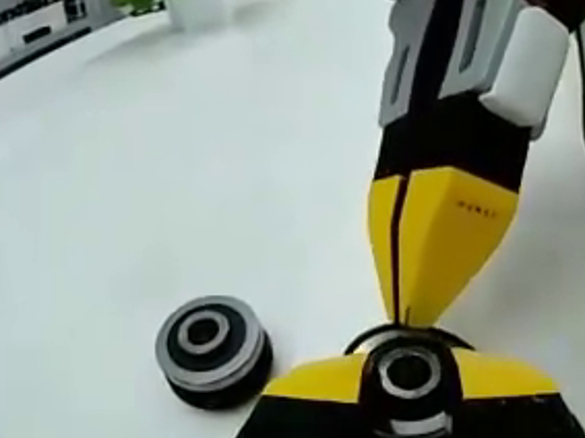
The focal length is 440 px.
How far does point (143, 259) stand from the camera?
0.230 meters

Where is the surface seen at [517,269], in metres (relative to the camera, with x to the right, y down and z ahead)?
(0.093, 0.024, 0.167)

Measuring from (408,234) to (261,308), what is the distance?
0.087 meters

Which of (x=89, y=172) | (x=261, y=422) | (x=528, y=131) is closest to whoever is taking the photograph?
(x=261, y=422)

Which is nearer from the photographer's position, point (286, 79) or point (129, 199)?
point (129, 199)

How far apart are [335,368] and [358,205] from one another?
131 mm

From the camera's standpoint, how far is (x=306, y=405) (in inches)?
3.47

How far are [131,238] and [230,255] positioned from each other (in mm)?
72

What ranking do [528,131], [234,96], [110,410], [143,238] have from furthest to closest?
[234,96], [143,238], [110,410], [528,131]

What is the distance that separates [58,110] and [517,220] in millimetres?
558

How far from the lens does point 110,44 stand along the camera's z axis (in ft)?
2.844

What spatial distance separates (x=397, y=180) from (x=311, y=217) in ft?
0.325

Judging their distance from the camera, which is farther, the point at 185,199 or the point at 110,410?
the point at 185,199

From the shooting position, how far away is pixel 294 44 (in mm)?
530

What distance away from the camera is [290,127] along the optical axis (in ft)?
1.064

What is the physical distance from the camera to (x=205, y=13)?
74.6 cm

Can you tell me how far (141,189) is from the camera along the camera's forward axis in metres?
0.293

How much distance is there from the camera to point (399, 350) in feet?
0.434

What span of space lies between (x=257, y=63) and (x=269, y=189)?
278 mm

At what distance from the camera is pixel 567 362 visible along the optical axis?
0.126 m

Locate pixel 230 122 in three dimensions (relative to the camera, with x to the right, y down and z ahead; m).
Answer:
(-0.053, -0.076, 0.354)

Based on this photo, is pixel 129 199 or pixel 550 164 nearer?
pixel 550 164

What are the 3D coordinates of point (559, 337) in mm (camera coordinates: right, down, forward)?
(93, 47, 135)
